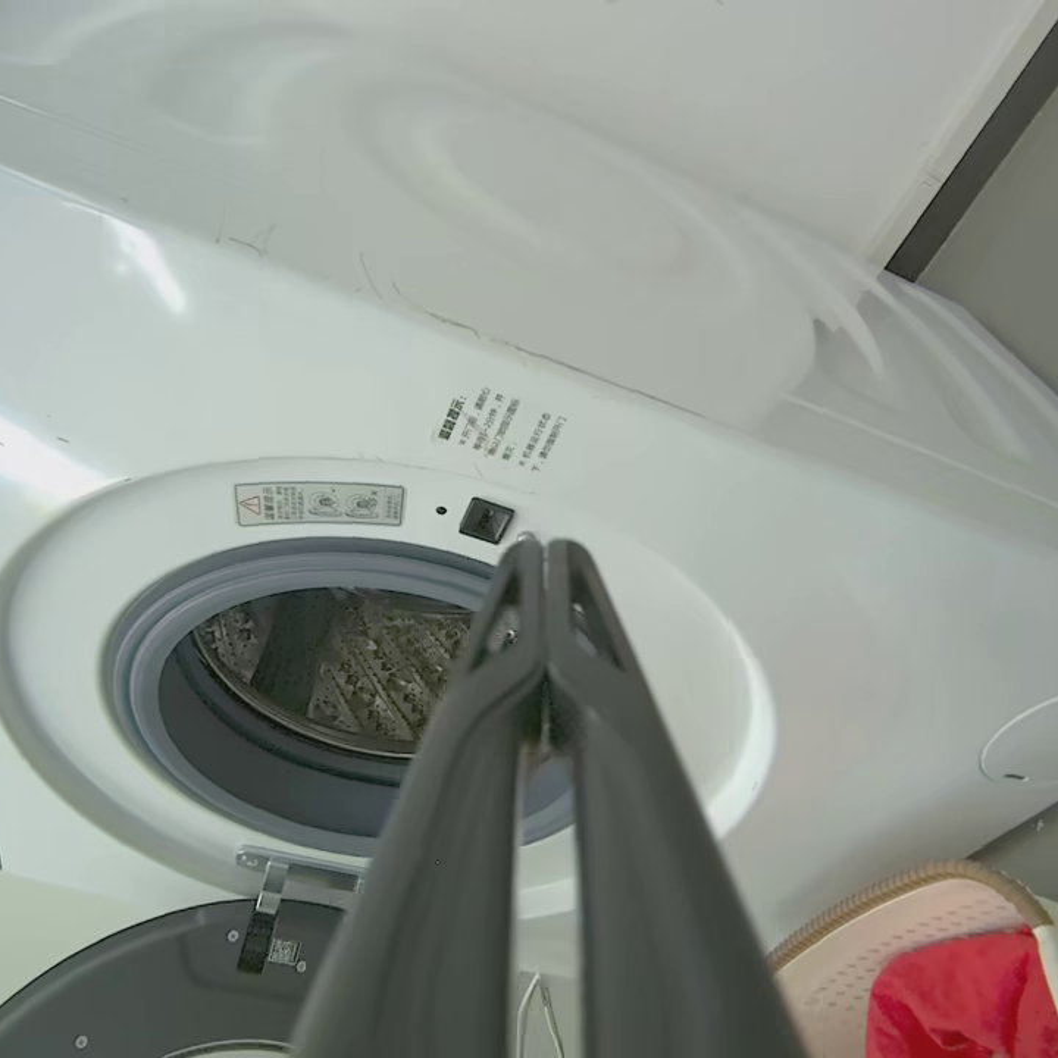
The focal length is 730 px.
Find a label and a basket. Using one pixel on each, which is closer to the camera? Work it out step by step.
Label: pixel (276, 501), depth ≈ 34.6 cm
Basket: pixel (942, 901), depth ≈ 44.4 cm
Comparison: 34.6 < 44.4
Closer: label
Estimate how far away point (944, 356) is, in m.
0.568
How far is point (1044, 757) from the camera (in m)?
0.452
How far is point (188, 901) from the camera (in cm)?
59.1
